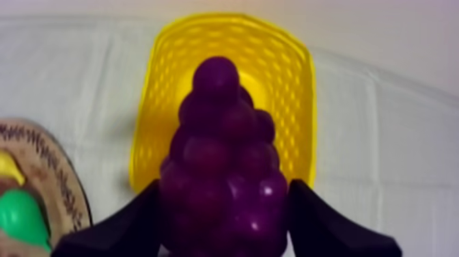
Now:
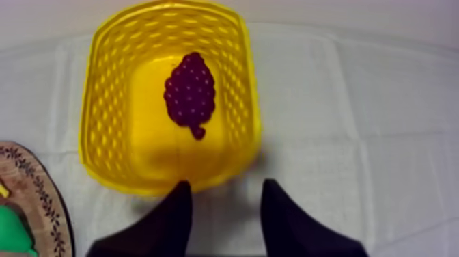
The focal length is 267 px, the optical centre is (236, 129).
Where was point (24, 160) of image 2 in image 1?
[47, 149]
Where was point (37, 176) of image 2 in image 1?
[61, 169]
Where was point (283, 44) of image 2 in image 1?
[331, 76]
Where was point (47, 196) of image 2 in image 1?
[70, 192]
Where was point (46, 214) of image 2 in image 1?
[66, 210]
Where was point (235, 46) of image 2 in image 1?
[296, 79]
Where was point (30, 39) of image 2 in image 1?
[66, 12]
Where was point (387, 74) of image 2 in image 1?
[415, 122]
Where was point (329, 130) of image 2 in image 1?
[356, 170]
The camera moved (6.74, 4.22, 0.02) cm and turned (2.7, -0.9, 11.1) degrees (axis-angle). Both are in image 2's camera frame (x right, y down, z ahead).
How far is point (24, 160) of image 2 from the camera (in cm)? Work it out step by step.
Match in image 1: (47, 149)
Lens distortion: too large to triangulate
Depth by eye ~ 29.2 cm
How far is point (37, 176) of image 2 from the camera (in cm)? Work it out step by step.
Match in image 1: (61, 169)
Lens distortion: too large to triangulate
Depth by eye ~ 28.9 cm
